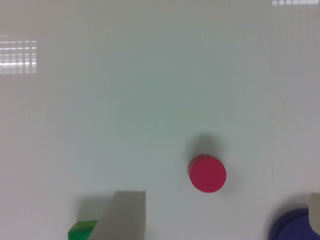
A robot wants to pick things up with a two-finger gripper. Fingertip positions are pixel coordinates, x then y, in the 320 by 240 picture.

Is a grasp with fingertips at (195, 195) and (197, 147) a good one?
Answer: Yes

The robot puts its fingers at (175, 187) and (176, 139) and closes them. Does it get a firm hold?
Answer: No

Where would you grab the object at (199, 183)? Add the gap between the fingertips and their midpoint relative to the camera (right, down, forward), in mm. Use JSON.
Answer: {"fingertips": [[182, 186], [230, 156]], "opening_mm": 57, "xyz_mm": [46, 53, 313]}

